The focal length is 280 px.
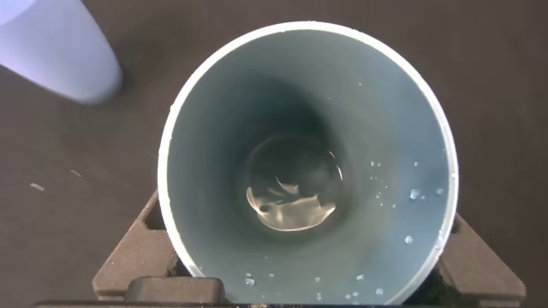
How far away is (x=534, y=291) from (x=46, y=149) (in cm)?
38.9

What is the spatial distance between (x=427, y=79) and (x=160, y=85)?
0.775 ft

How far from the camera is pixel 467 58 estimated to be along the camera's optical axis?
0.794ft

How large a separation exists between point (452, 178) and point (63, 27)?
0.239m

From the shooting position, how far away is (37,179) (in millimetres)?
230

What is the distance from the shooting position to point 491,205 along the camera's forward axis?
0.669 ft

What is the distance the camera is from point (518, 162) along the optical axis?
0.213 meters

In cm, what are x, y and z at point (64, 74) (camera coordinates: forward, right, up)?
(20.8, -15.7, 6.2)

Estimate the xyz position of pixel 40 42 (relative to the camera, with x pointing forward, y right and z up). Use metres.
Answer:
(0.178, -0.150, 0.074)

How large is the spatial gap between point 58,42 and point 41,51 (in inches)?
0.48

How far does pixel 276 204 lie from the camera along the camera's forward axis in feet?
0.635

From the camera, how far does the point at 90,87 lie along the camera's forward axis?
233mm

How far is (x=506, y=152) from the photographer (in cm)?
21.6

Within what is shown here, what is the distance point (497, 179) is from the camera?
0.210 metres

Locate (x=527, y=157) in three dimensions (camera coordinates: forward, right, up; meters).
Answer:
(0.214, 0.198, -0.001)

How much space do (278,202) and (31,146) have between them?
0.225m

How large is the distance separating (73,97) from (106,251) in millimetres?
136

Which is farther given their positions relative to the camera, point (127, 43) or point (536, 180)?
point (127, 43)

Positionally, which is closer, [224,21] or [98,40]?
[98,40]

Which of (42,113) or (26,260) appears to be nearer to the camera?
(26,260)

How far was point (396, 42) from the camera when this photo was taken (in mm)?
251
